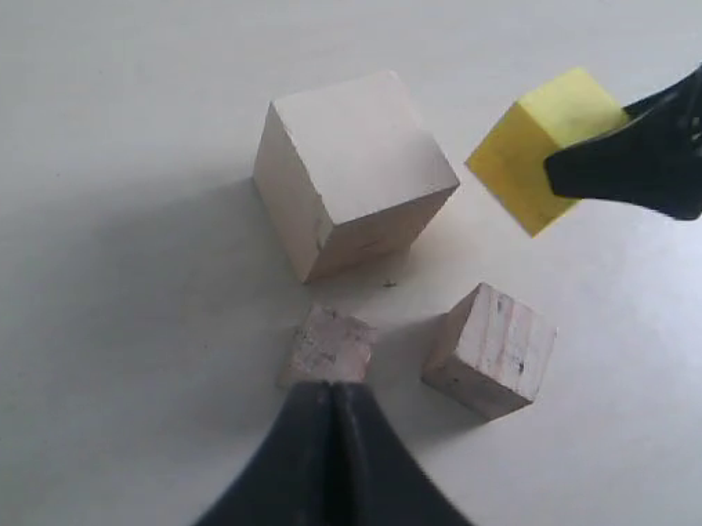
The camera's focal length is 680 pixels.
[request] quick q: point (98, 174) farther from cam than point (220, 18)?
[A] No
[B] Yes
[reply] A
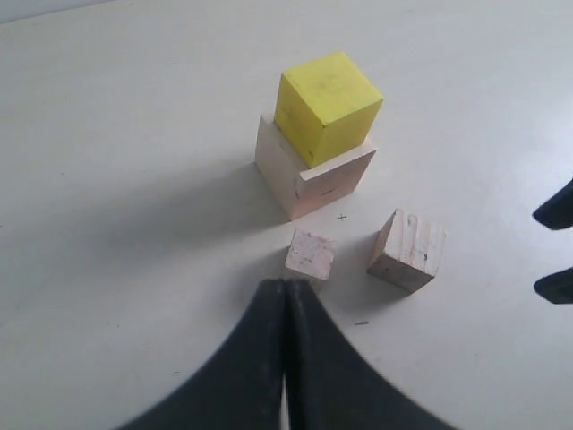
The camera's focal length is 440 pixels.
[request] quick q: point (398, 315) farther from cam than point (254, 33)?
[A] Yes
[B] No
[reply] B
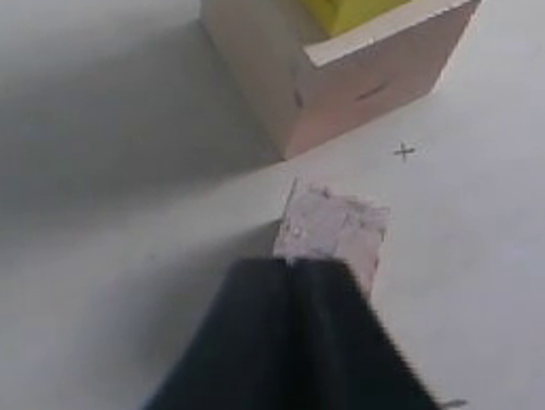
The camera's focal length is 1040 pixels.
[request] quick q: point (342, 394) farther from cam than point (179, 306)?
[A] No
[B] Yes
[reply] A
